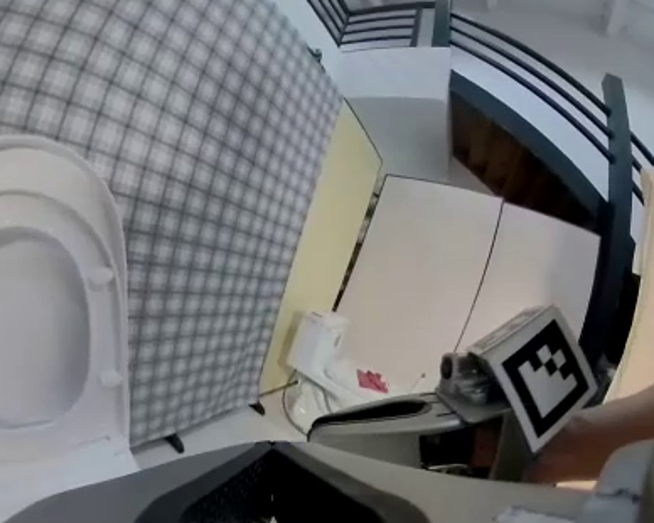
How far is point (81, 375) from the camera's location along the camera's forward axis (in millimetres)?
271

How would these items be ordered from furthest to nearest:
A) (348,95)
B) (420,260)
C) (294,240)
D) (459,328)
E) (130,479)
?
(348,95) > (420,260) > (459,328) > (294,240) > (130,479)

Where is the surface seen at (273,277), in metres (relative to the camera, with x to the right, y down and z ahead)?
(-0.235, 0.069, 1.128)

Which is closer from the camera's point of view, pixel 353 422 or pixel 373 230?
pixel 353 422

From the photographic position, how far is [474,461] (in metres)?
0.117

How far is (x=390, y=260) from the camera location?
1836 millimetres

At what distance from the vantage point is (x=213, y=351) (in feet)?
2.920

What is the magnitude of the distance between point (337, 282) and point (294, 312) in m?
0.474

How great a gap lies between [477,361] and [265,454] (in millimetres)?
155

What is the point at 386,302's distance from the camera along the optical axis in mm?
1777

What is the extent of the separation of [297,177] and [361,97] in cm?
154.8

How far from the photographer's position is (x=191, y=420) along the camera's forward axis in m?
0.849

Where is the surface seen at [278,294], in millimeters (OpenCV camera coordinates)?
(-225, 155, 1195)

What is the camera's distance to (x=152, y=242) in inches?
23.12

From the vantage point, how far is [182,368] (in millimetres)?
765

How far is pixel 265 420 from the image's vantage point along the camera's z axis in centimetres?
118.3

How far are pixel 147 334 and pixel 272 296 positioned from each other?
0.606 meters

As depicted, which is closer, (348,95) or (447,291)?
(447,291)

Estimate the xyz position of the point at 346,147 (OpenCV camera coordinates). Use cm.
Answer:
(12.2, -62.4, 141.3)

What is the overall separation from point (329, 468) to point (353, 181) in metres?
1.605

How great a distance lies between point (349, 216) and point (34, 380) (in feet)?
5.346

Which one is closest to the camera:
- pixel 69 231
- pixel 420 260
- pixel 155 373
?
pixel 69 231

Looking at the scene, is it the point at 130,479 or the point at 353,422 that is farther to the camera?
the point at 353,422
